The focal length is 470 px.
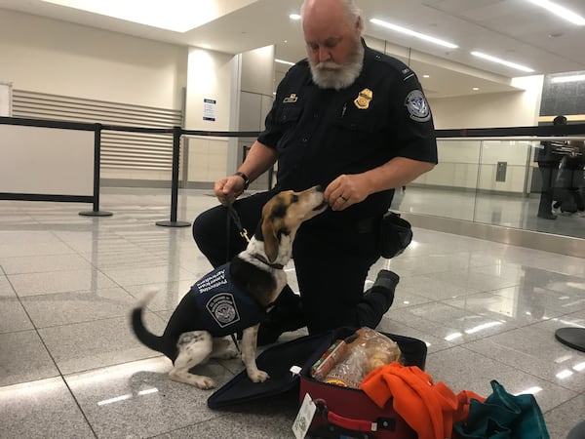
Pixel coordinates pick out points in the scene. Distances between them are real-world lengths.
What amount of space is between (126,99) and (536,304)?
982 cm

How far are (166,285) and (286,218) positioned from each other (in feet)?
5.33

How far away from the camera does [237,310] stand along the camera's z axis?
1.70 meters

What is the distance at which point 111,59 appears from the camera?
10344 mm

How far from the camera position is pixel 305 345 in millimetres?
1814

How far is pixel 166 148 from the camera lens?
1102 centimetres

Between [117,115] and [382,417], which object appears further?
[117,115]

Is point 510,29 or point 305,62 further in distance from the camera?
point 510,29

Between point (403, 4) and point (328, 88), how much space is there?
691 cm

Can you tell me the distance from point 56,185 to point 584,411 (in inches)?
234

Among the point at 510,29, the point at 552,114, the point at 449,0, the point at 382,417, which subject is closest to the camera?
the point at 382,417

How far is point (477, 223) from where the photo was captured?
20.4 ft

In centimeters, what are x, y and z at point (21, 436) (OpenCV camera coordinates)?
(-79, 63, 139)

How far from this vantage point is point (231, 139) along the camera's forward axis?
28.7 ft

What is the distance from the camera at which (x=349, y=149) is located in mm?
1977

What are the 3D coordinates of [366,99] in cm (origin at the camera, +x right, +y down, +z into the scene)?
(30, -49, 195)

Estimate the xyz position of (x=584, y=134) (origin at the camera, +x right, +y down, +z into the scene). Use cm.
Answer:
(158, -46, 256)

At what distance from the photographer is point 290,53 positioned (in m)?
12.8

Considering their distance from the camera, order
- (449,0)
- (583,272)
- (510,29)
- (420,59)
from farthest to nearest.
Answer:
(420,59)
(510,29)
(449,0)
(583,272)

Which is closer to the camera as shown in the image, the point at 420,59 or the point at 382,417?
the point at 382,417

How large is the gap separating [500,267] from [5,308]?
3830mm

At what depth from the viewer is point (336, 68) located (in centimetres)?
195

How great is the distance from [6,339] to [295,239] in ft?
4.38
